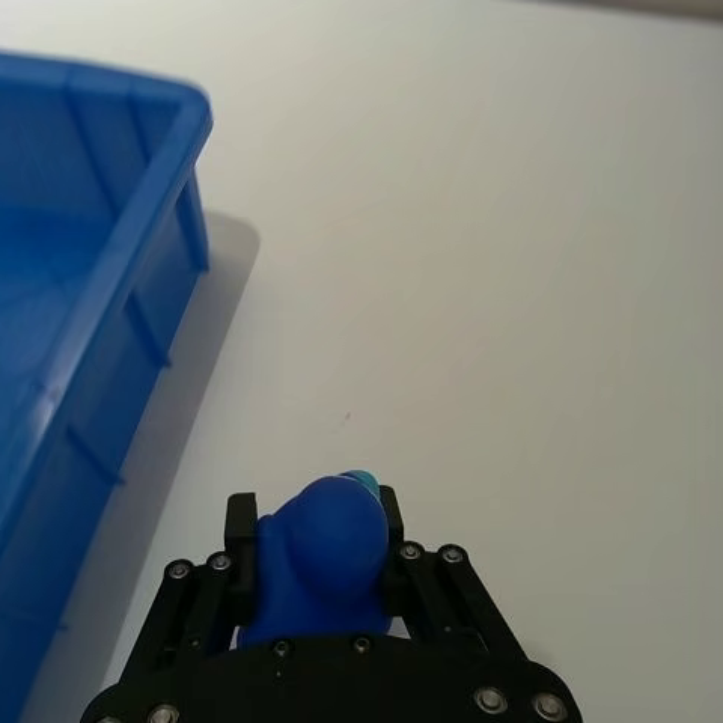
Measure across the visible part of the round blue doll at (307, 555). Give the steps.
Actual size ≈ 3.2 cm
Opposite edges: (259, 557), (386, 554)
Size in the image = √((386 − 259)² + (557 − 554)²) = 127 px
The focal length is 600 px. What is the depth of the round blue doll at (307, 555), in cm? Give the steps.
Depth = focal length × actual size ÷ size in the image = 600 × 3.2 ÷ 127 = 15.1 cm
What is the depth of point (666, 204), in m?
0.271
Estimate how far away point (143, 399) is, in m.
0.216
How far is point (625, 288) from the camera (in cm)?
24.8
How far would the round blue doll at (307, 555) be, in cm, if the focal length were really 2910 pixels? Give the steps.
Depth = focal length × actual size ÷ size in the image = 2910 × 3.2 ÷ 127 = 73.3 cm
